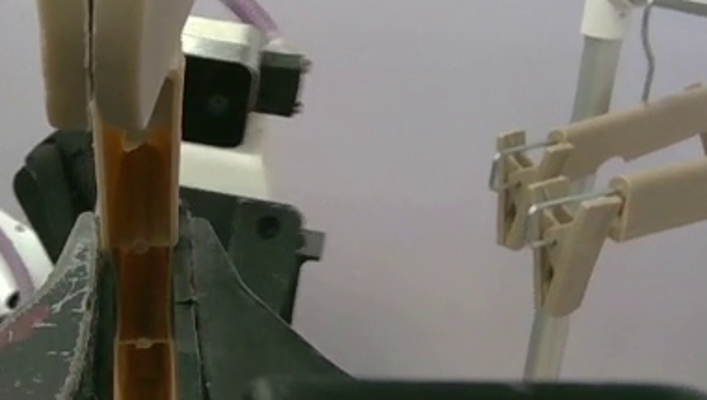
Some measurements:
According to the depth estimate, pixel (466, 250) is 84.3cm from the camera.
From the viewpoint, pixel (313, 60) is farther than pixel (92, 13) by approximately 67.3cm.
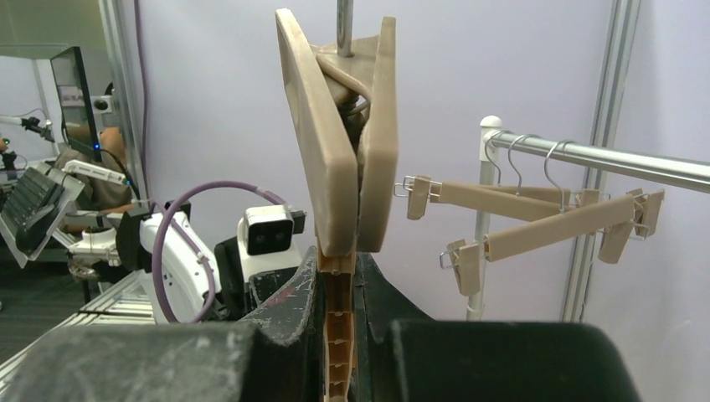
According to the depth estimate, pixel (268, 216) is 32.8cm from the camera.
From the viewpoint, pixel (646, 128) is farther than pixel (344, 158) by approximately 57.3cm.
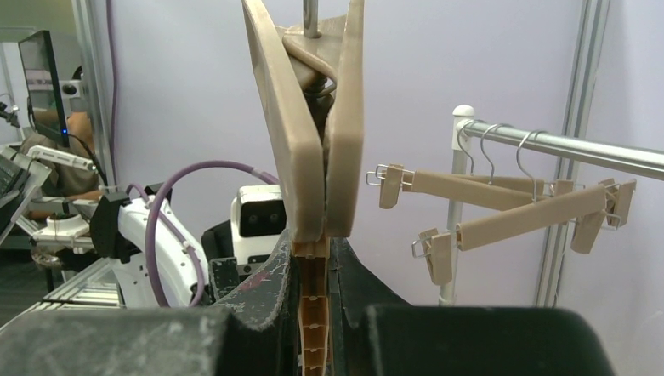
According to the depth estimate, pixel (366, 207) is 84.5cm from the camera.
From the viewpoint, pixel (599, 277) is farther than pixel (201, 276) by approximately 30.1cm.
